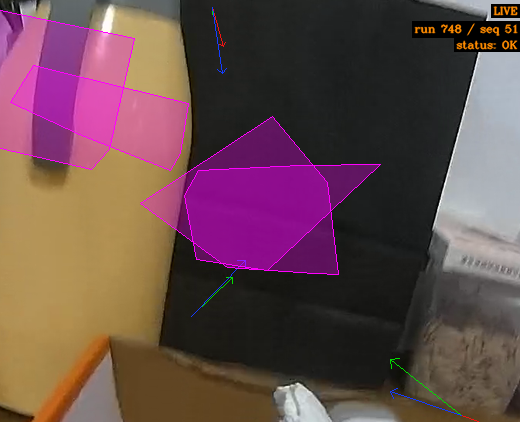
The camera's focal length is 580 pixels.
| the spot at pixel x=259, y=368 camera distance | 46.4 cm |
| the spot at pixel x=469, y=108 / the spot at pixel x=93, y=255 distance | 39.5 cm |
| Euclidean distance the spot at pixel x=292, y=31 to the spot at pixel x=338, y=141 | 9.4 cm |
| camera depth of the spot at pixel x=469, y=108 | 54.1 cm |
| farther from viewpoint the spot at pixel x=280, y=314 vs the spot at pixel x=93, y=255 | The spot at pixel x=280, y=314 |
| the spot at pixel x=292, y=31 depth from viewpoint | 43.6 cm |
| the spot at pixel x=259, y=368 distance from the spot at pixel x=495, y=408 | 21.1 cm |
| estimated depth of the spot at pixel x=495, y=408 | 45.1 cm |
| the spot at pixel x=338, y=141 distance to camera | 44.2 cm |
